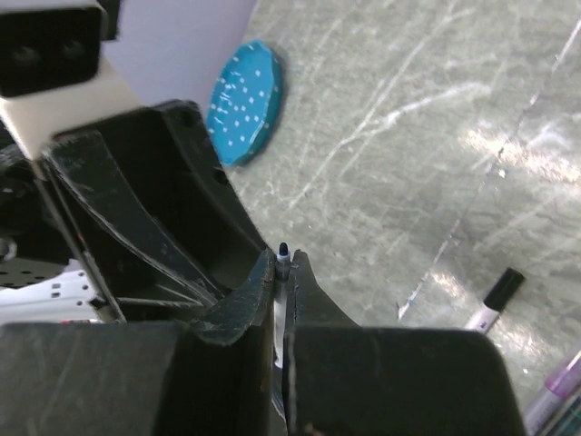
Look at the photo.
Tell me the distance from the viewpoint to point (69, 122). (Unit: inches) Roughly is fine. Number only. 6
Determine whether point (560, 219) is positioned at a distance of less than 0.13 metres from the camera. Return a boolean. false
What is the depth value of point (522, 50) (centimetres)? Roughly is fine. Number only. 26
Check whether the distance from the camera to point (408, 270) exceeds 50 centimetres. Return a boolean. false
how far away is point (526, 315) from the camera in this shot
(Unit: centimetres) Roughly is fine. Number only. 24
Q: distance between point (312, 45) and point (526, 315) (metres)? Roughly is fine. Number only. 0.39
